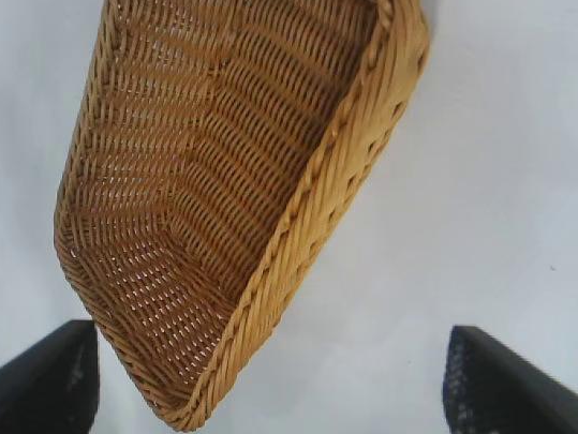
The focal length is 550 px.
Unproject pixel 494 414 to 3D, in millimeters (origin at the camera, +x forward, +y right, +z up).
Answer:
(101, 37, -35)

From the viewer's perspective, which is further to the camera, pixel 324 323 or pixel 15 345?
pixel 15 345

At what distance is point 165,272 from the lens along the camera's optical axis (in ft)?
1.26

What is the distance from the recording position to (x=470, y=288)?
0.28m

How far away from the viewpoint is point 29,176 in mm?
553

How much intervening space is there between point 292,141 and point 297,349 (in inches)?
5.16

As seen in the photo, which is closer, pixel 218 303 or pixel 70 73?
pixel 218 303

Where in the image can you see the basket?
(335, 176)

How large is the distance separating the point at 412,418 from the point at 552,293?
104 mm

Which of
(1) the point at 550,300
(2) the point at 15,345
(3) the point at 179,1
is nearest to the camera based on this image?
(1) the point at 550,300

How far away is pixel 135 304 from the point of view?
13.98 inches

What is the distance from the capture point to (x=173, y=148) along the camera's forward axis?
382 millimetres

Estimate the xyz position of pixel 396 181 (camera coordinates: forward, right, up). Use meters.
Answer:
(0.296, 0.057, 0.019)

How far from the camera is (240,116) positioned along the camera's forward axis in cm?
35.9

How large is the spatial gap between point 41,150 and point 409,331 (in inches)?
15.92

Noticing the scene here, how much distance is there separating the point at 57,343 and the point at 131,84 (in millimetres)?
266

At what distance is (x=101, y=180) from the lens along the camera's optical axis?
366 millimetres

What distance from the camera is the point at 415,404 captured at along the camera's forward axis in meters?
0.30
